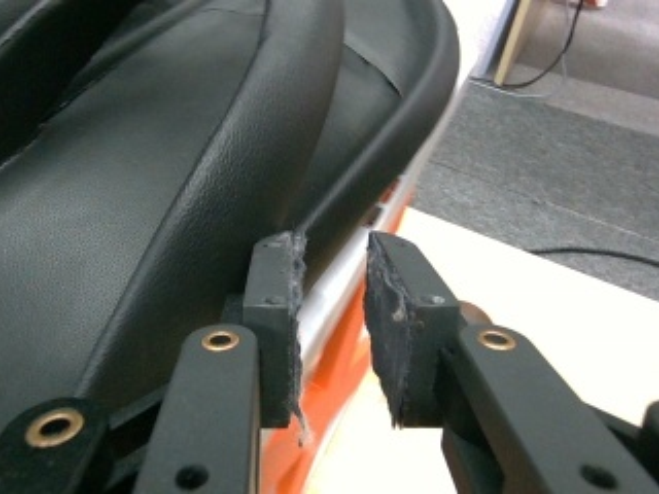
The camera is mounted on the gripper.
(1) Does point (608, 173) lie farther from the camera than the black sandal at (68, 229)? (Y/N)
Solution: Y.
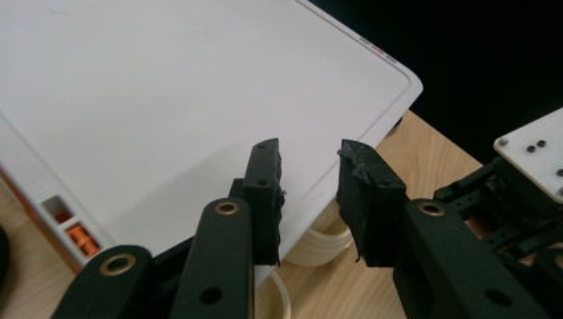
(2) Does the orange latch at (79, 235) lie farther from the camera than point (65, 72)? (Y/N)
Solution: N.
